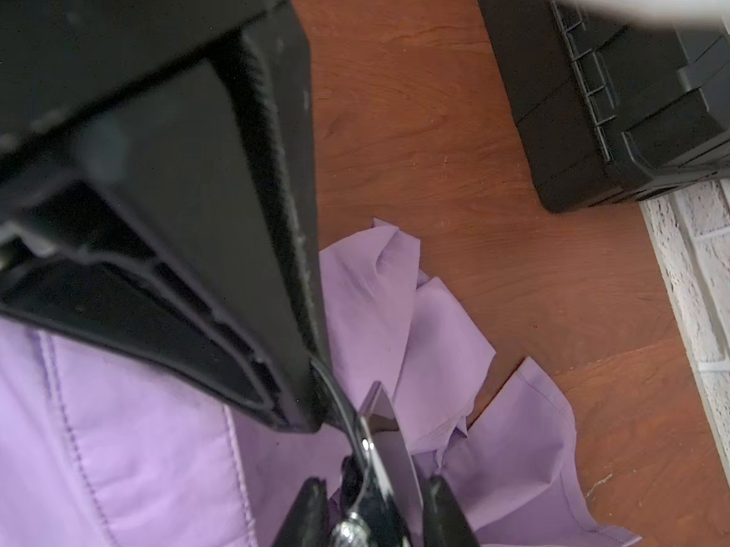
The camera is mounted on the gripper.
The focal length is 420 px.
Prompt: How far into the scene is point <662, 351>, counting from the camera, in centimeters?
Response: 44.3 cm

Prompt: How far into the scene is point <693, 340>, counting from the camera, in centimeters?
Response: 48.0 cm

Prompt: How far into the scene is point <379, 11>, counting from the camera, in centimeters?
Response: 40.7 cm

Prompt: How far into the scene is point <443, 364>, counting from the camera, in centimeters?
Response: 33.5 cm

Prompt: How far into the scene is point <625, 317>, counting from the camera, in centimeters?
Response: 43.5 cm

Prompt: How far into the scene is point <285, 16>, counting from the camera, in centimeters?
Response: 7.1 cm

